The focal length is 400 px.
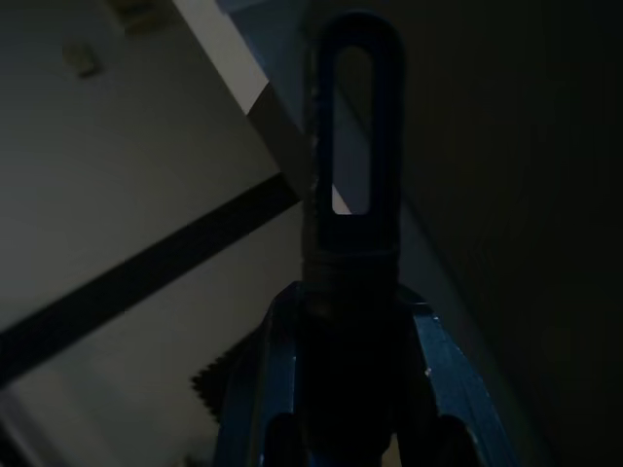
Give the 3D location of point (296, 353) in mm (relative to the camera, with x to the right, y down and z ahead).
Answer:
(-3, 21, 68)

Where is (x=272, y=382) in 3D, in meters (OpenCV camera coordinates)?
(-0.007, 0.024, 0.064)

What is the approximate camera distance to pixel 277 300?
8.0 cm

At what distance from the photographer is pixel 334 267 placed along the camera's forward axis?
0.244ft

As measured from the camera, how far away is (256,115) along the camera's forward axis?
759 millimetres

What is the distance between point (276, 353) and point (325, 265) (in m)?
0.018

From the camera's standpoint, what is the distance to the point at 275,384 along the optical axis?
0.210 ft

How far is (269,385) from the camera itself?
0.210ft

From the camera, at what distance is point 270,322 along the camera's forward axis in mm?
74

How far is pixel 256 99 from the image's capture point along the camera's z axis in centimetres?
73.1

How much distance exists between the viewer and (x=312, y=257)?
76mm

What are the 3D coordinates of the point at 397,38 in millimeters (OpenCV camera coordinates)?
(15, -35, 70)

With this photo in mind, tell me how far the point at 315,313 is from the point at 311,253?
12 mm

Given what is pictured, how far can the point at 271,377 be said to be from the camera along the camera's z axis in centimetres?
6.5
